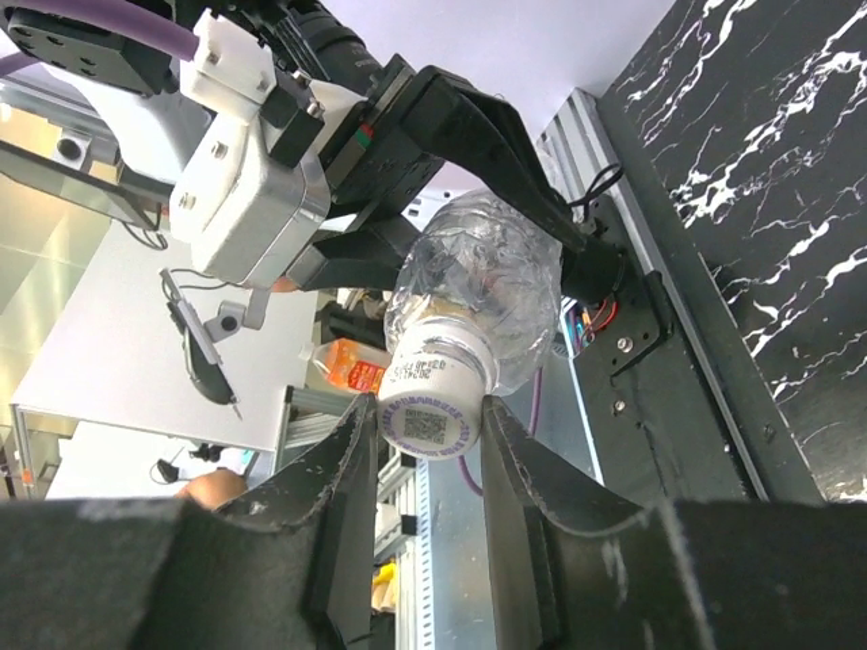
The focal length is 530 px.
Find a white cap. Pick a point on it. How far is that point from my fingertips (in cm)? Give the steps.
Where the fingertips would meet: at (432, 400), depth ≈ 14.9 cm
White cap: at (431, 393), depth ≈ 13.4 cm
Forward = object depth - fingertip depth = 13.4 - 14.9 = -1.5 cm
Right of the fingertips ≈ 0.0 cm
Down from the fingertips ≈ -0.4 cm
Straight-line distance = sqrt(forward^2 + right^2 + down^2) = sqrt((-1.5)^2 + 0.0^2 + (-0.4)^2) = 1.6 cm
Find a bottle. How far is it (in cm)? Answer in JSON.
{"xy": [470, 317], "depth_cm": 17.1}
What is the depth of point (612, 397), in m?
0.479
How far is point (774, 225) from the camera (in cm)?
38.3
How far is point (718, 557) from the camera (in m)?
0.031
